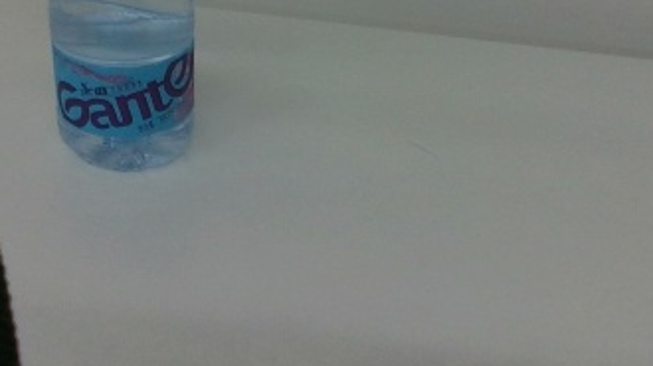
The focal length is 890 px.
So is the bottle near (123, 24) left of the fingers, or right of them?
left
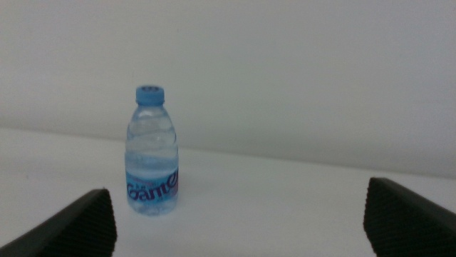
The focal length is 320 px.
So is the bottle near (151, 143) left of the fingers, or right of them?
left
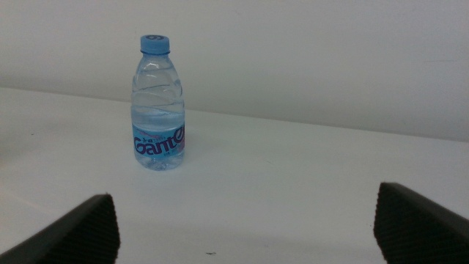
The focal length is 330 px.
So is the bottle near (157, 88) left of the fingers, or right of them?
left
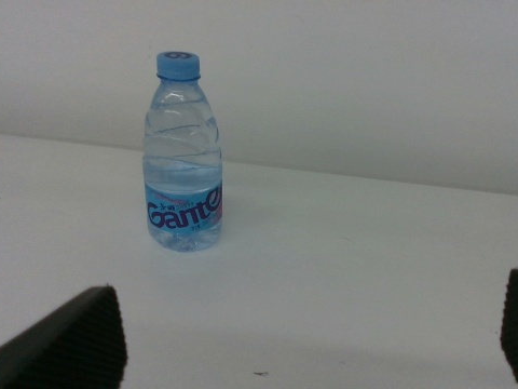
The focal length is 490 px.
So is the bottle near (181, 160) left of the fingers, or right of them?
left
